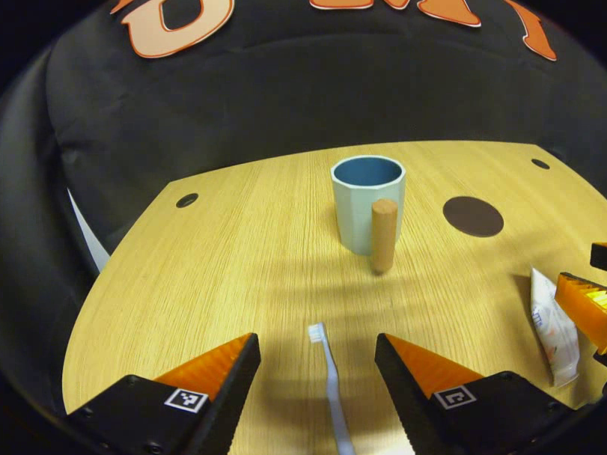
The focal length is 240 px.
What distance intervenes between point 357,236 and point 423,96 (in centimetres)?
43.1

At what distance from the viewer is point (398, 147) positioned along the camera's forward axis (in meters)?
0.471

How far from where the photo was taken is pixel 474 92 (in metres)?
0.351

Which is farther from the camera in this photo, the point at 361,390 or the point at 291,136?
the point at 291,136

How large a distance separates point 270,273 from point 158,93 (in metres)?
0.514

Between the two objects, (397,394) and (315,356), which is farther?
(315,356)

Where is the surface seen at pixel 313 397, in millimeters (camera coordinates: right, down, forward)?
(7, 157, 149)

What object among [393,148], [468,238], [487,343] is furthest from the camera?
[393,148]

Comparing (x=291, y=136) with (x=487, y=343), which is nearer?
(x=487, y=343)

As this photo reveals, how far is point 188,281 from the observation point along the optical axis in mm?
286

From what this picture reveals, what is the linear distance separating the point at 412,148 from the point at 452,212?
0.246 meters

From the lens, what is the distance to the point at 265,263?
28.8 cm

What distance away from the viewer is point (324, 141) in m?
0.497

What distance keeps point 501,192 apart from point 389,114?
299 mm

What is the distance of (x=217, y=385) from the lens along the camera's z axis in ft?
0.260

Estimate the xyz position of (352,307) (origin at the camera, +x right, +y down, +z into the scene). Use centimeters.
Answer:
(4.7, 8.6, 21.4)

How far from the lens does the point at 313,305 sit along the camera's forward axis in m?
0.226

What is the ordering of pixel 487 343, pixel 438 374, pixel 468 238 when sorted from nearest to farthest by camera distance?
pixel 438 374, pixel 487 343, pixel 468 238

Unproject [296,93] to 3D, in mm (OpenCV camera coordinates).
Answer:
(-18, -315, 422)

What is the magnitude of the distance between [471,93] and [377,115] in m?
0.245

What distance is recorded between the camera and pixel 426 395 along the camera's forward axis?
64mm

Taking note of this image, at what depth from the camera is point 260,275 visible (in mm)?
274

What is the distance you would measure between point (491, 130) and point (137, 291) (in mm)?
826
